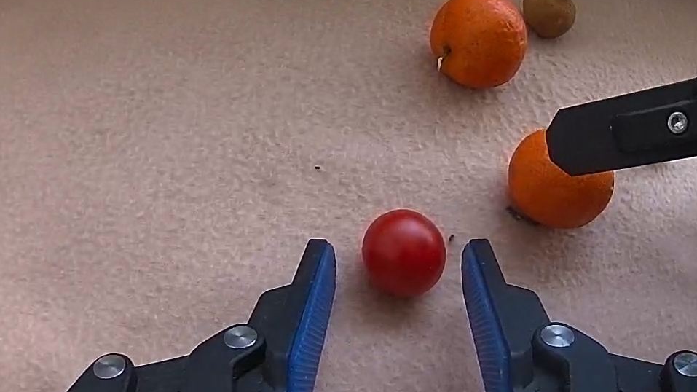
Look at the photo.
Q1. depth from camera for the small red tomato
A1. 117 millimetres.

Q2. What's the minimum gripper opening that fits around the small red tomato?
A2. Looks like 24 millimetres.

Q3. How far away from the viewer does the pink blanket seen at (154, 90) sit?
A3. Around 147 millimetres.

